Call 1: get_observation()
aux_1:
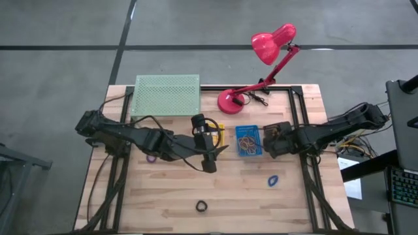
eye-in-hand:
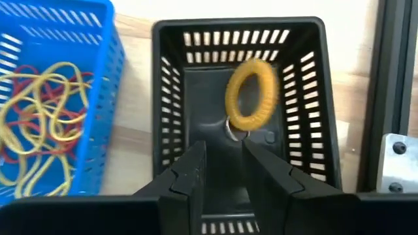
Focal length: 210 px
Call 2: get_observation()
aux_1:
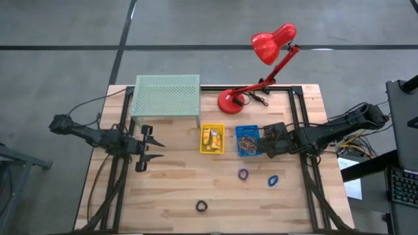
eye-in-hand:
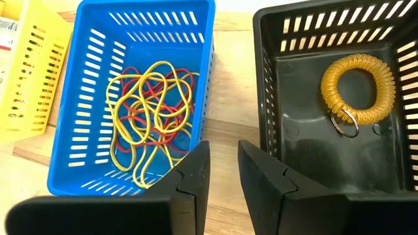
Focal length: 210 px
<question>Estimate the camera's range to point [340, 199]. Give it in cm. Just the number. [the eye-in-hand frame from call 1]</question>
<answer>4.3</answer>
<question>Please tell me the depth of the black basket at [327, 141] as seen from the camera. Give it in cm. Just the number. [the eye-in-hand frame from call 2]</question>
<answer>16.4</answer>
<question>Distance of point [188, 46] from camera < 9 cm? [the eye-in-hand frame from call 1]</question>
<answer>nope</answer>
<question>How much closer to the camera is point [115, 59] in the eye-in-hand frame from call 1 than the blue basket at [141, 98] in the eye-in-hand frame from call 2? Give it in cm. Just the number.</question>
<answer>3.4</answer>
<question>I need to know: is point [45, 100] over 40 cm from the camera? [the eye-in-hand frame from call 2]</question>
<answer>nope</answer>
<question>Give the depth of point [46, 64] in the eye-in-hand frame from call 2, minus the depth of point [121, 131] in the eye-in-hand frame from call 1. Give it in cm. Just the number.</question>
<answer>3.5</answer>
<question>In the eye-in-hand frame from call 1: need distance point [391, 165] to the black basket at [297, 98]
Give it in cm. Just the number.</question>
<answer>8.3</answer>
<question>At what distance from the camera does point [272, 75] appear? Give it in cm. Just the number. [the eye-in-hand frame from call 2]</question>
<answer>17.1</answer>
